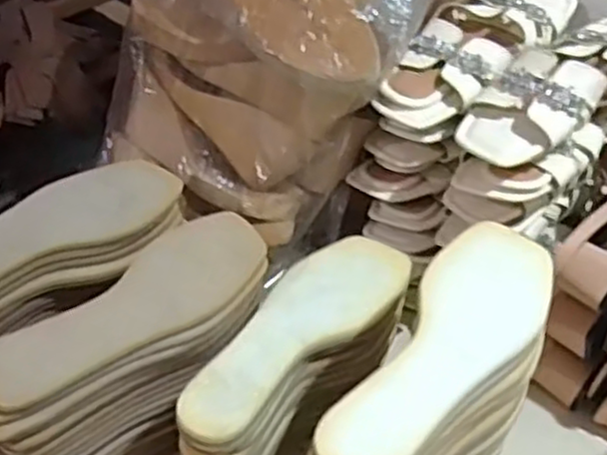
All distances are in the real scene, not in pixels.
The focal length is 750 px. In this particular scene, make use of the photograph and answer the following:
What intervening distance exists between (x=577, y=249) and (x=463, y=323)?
0.750 ft

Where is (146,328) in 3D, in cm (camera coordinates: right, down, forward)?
(-11.1, 7.2, 53.0)

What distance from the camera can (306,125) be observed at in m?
0.660

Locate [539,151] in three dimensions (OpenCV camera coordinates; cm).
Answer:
(18.9, -6.1, 59.8)

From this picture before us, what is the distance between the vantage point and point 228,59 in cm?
68.6

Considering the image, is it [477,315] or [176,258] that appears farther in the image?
[176,258]

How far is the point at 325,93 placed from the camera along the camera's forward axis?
64.2 cm

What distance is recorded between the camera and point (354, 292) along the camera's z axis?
0.606 meters

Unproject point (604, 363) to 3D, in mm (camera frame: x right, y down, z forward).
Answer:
(275, 124, 676)

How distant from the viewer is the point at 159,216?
633 mm

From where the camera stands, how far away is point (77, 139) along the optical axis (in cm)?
101.1

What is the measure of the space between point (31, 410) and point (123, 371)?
0.067m

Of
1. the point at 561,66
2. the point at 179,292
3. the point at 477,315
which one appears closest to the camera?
the point at 477,315

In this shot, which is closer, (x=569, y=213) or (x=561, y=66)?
(x=561, y=66)

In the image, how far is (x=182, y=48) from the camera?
2.277ft

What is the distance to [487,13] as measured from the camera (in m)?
0.724

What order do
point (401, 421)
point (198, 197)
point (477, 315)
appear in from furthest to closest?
point (198, 197), point (477, 315), point (401, 421)

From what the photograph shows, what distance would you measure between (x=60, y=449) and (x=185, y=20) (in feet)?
1.313

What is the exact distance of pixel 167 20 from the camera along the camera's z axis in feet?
2.331

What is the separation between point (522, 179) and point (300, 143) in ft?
0.637

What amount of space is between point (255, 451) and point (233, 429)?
5.2cm

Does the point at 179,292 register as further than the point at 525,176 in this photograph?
No

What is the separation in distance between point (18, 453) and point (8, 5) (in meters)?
0.677
